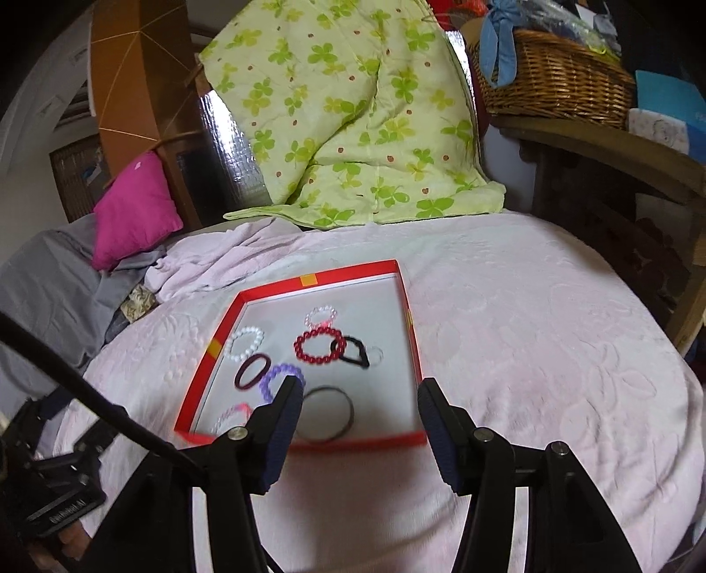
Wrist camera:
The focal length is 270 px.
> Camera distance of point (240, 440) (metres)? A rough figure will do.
approximately 0.07 metres
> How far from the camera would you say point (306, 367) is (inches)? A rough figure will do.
approximately 12 inches
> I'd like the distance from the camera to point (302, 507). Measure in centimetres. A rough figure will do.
approximately 18 centimetres
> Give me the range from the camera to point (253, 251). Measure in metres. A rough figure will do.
approximately 0.57 metres
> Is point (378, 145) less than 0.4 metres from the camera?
nope
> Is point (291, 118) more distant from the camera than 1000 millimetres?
nope
